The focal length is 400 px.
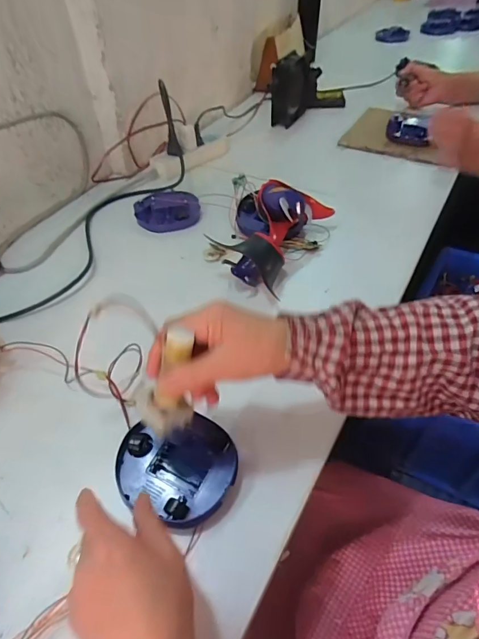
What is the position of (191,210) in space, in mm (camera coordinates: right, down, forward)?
(-79, -176, 684)

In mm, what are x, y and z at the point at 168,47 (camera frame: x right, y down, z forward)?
(-152, -566, 908)

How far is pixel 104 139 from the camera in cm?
75.8

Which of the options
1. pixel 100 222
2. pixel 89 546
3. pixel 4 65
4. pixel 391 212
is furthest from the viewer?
pixel 391 212

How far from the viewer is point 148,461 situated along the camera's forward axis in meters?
0.370

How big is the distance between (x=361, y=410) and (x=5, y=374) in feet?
1.341

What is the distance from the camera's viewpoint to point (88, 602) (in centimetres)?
22.3

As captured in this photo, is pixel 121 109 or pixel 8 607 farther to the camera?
pixel 121 109

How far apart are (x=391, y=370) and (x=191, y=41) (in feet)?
2.832

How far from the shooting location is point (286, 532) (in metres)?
0.345

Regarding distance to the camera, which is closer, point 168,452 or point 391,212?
point 168,452

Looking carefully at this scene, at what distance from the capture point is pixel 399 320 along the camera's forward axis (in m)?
0.327

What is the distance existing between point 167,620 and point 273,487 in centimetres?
17.0

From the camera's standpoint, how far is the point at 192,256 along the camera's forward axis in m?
0.623

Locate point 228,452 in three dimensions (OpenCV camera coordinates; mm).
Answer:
(-11, 128, 373)

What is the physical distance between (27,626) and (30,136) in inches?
25.69

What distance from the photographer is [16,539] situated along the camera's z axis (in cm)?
34.0

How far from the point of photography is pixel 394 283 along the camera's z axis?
87.8 cm

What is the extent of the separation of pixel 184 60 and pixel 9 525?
0.966m

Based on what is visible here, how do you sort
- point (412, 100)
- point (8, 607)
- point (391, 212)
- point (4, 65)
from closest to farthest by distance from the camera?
point (8, 607) → point (4, 65) → point (391, 212) → point (412, 100)

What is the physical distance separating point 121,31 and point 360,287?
0.728 meters

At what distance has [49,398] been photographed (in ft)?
1.449

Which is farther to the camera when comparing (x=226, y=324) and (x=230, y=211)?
(x=230, y=211)
